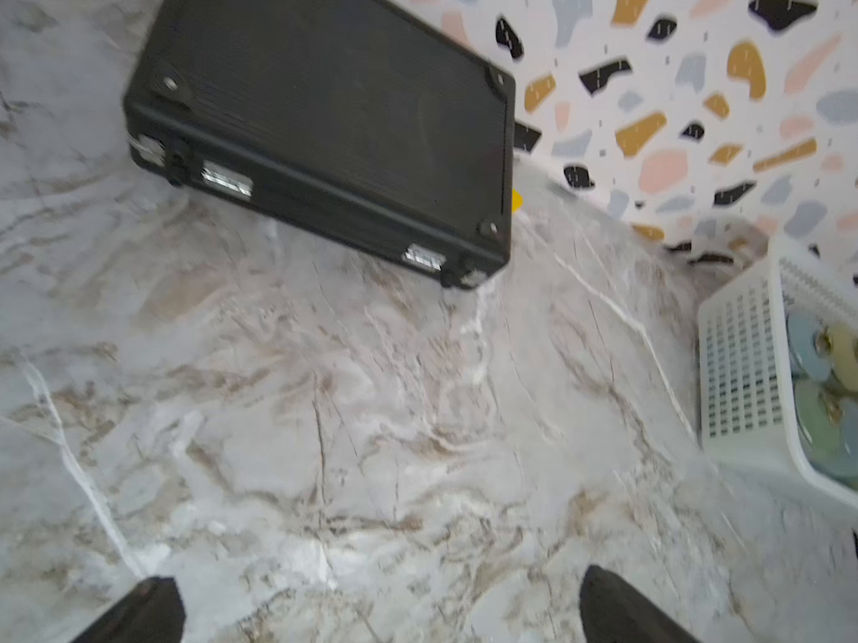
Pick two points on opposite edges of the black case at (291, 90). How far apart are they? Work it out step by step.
Actual size ≈ 28.5 cm
Edge pixels: (148, 37), (510, 172)
Size in pixels = √((510 − 148)² + (172 − 37)²) = 386 px
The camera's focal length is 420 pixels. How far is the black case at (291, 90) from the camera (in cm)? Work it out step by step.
Distance = focal length × actual size ÷ size in pixels = 420 × 28.5 ÷ 386 = 31.0 cm
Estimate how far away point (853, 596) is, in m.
0.53
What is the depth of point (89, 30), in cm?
31.4
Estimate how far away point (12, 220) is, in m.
0.27
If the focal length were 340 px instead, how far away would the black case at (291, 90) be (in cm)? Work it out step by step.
Distance = focal length × actual size ÷ size in pixels = 340 × 28.5 ÷ 386 = 25.1 cm
